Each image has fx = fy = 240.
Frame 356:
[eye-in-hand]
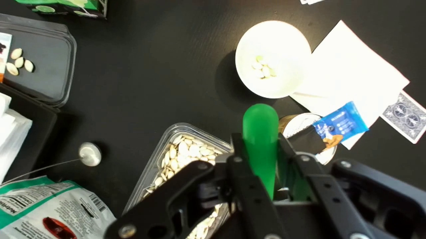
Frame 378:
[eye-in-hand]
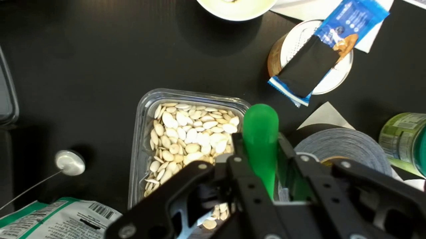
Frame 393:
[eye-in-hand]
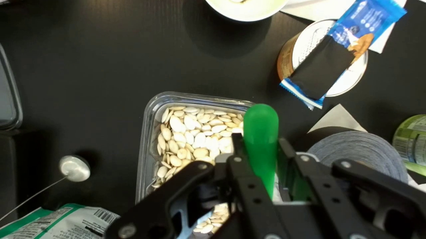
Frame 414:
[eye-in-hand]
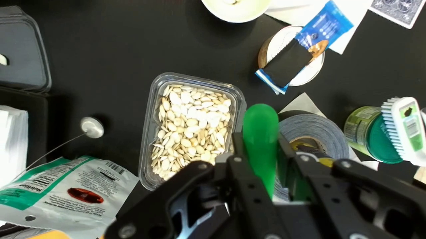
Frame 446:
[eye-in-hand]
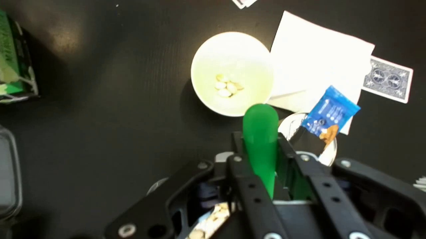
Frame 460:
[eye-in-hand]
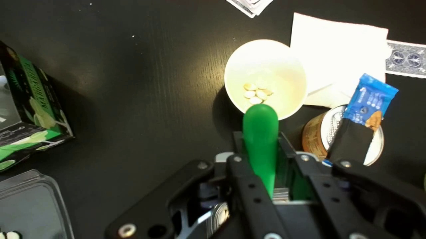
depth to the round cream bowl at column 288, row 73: 34.7 centimeters
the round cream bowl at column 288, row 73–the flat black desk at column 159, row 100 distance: 19.3 centimeters
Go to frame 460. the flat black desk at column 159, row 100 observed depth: 37.0 centimeters
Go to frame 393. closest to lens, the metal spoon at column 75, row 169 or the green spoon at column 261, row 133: the green spoon
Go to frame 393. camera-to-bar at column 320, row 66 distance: 26.2 centimeters
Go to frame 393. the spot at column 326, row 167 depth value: 12.5 centimeters
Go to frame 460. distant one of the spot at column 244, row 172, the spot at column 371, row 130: the spot at column 371, row 130
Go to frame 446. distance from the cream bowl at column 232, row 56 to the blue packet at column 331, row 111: 15.5 centimeters
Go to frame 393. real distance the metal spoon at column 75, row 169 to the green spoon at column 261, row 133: 26.9 centimeters
